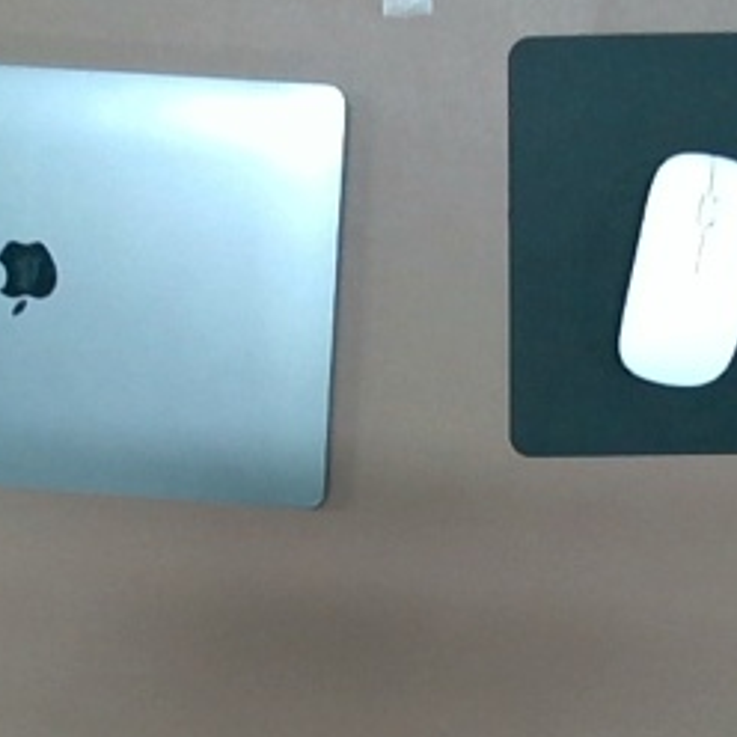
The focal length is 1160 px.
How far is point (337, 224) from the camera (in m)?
0.57
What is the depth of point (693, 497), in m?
0.59
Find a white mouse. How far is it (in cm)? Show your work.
Pixel: (702, 221)
Opposite edges: (671, 383), (716, 156)
Size in pixels = sqrt((716 - 671)**2 + (383 - 156)**2) = 231 px
Physical size ~ 11.4 cm
Distance = focal length * physical size / size in pixels = 1160 * 11.4 / 231 = 57.2 cm
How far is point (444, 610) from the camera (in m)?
0.60
